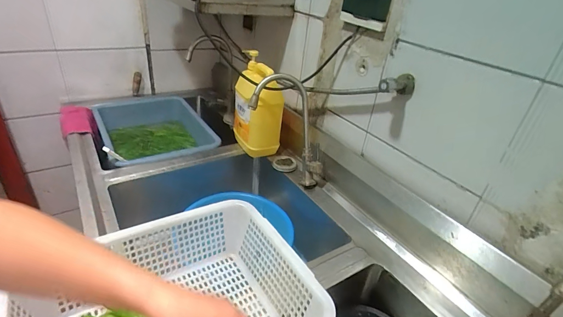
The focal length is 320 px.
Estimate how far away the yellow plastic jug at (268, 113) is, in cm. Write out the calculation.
Endpoints: (256, 49), (251, 157)
Physical span ≈ 36.2 cm
Span in pixels = √((256 - 251)² + (157 - 49)²) = 108 px
Depth = focal length × physical span / span in pixels = 320 × 36.2 / 108 = 107.3 cm
